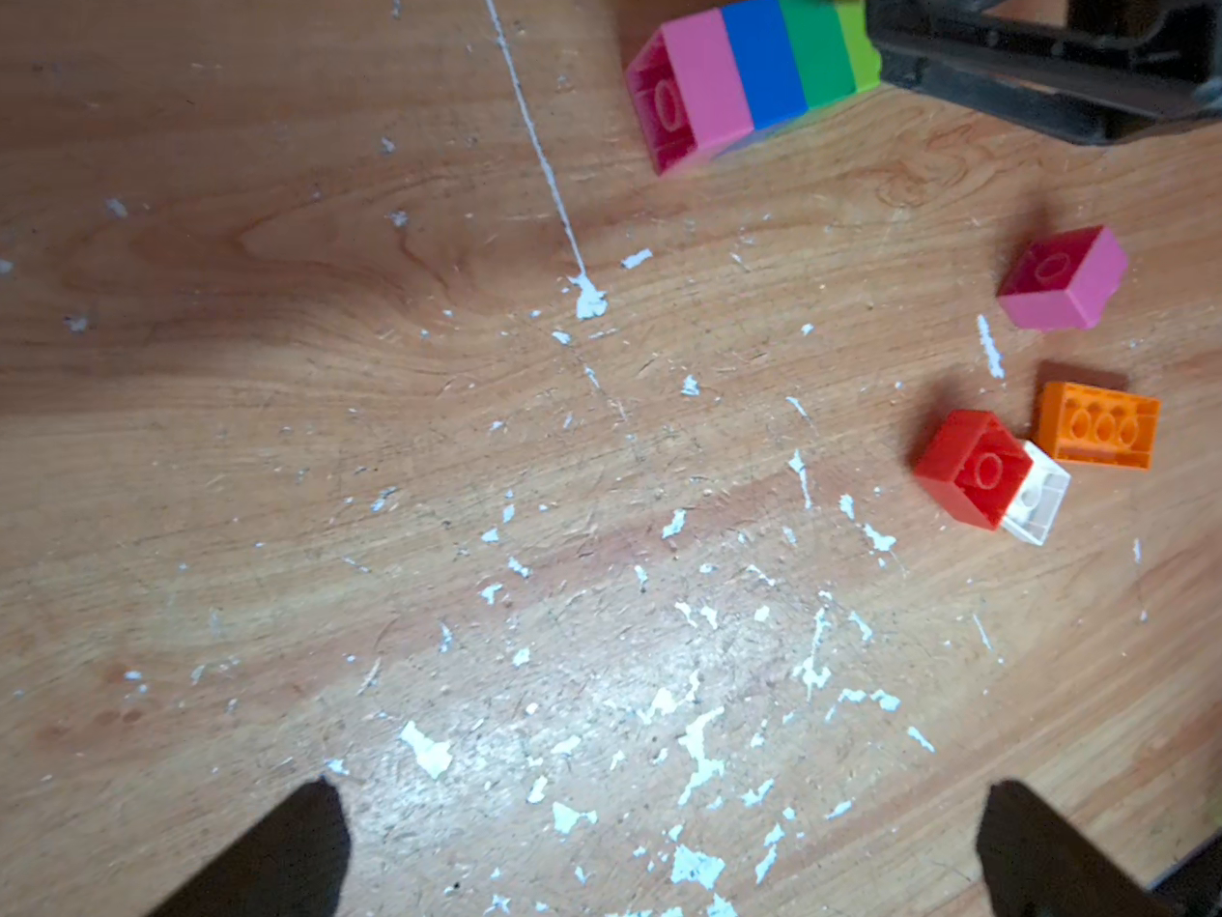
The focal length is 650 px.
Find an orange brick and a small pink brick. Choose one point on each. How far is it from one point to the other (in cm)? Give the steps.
Orange brick: at (1096, 426), depth: about 28.3 cm
Small pink brick: at (1065, 281), depth: about 24.5 cm
Difference in the image plane: about 6.2 cm
Depth difference = 28.3 - 24.5 = 3.8 cm
Straight-line distance = sqrt(difference in the image plane^2 + depth difference^2) = sqrt(6.2^2 + 3.8^2) = 7.3 cm
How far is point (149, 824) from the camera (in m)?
0.17
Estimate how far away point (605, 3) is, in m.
0.20
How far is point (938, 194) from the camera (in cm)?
25.3
